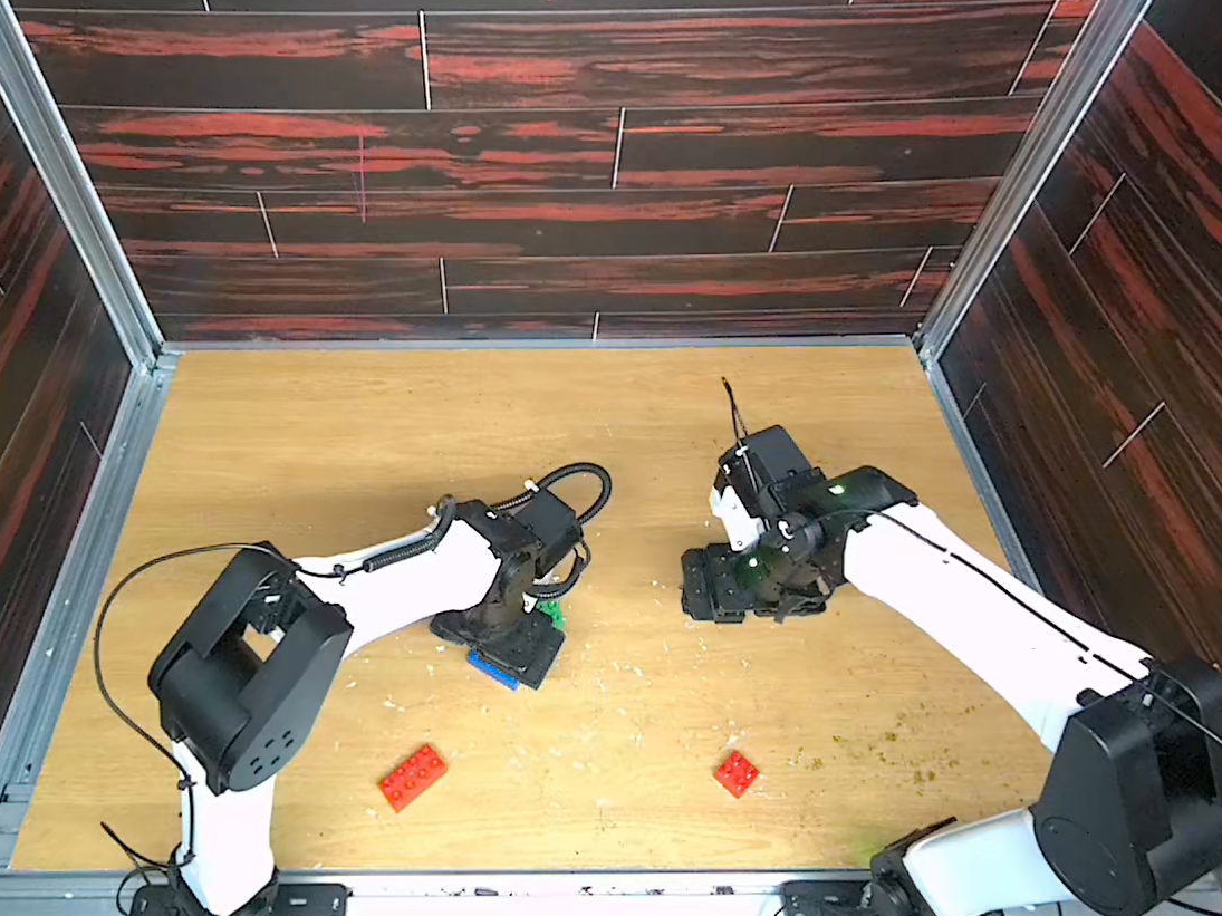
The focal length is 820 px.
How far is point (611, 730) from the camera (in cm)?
87.4
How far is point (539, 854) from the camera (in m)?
0.797
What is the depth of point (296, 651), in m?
0.484
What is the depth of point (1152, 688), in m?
0.452
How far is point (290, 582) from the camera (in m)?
0.526
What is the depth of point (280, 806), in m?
0.831
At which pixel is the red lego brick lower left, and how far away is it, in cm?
(417, 774), 82.9 cm
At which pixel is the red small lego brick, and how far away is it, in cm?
(738, 774), 82.6 cm
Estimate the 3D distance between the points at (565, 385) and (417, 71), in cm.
47.3
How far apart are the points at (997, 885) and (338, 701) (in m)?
0.613
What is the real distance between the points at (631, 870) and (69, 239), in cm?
100.1
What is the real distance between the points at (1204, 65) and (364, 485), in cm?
99.4
